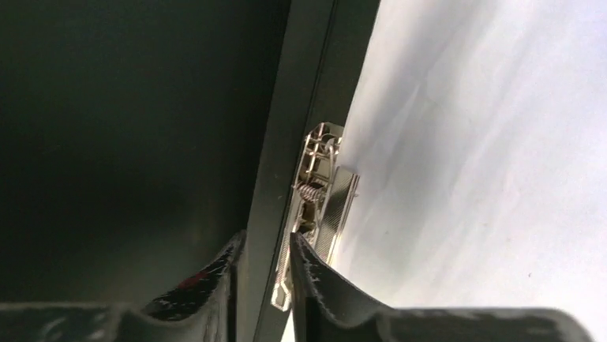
<question>Along the approach direction, how far must the gripper still advance to reach the metal clip at (325, 183)? I need it in mm. Tell me briefly.</question>
<answer>22 mm more.</answer>
<question>What's the sideways correction so the jaws line up with the metal clip at (325, 183)? I need it in mm. Tell me briefly.</question>
<answer>Close to 25 mm right.</answer>
